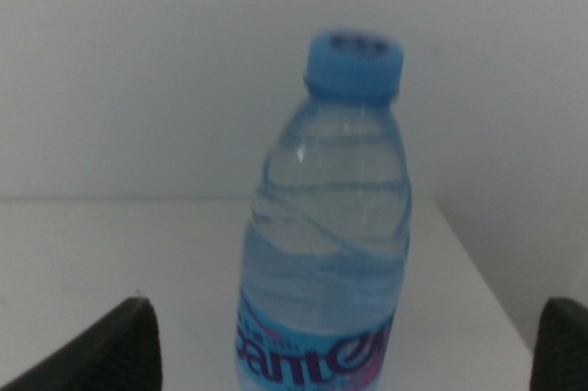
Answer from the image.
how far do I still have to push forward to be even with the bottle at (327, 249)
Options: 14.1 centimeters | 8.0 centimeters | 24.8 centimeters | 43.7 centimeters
8.0 centimeters

